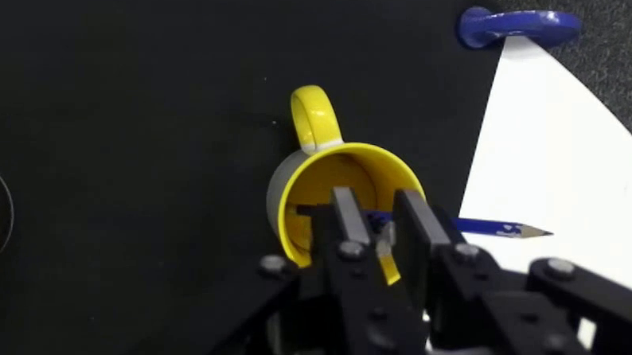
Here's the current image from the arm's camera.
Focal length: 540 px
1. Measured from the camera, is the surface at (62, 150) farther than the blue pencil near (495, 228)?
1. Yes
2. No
1
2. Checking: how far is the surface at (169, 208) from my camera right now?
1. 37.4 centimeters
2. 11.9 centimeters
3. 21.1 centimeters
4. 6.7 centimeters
1
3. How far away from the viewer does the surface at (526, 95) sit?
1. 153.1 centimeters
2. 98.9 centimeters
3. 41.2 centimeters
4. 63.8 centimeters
3
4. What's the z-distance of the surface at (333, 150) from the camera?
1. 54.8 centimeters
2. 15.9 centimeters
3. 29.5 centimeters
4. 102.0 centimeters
3
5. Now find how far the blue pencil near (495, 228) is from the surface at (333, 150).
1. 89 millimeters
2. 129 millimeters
1
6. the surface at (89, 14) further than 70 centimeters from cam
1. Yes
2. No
2
